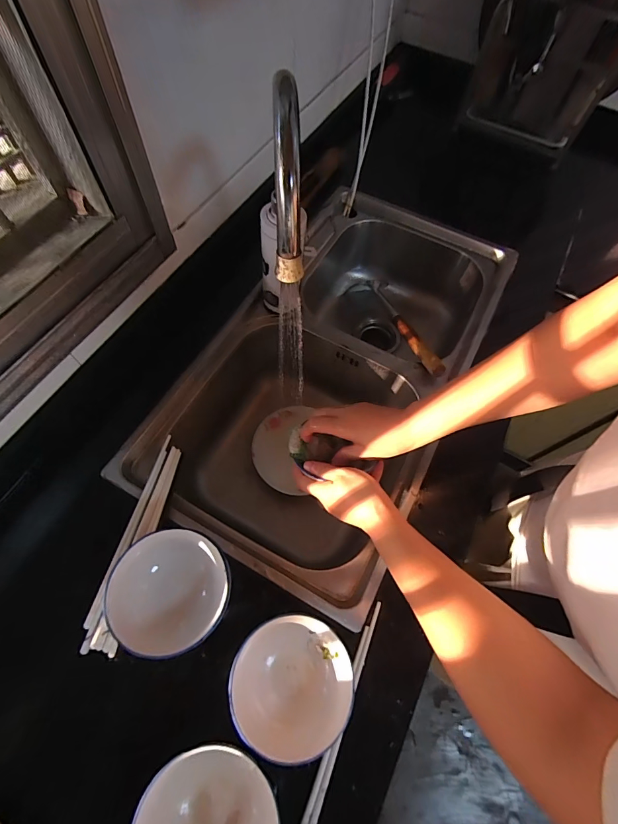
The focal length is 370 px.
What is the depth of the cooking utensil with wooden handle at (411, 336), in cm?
70.3
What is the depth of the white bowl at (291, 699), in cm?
40.3
